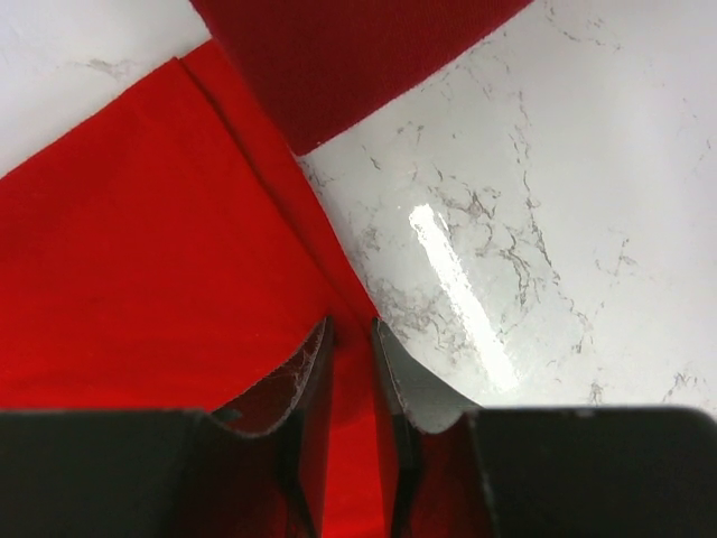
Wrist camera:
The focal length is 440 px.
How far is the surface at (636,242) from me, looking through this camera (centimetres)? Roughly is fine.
15 cm
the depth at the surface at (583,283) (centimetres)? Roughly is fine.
15 cm
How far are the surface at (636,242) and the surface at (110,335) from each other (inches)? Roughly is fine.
7 in
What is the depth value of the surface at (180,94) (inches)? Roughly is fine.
5 in
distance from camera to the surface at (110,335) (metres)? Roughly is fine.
0.15 m
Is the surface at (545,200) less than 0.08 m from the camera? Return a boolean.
false
